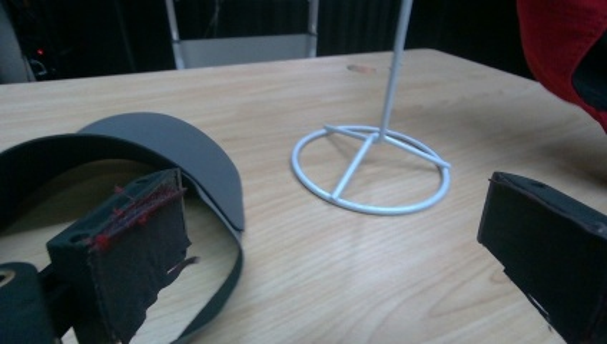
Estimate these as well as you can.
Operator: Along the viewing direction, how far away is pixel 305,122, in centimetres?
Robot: 34.6 centimetres
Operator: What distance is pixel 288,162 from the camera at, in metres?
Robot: 0.278 metres
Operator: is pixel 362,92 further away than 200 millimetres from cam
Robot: Yes
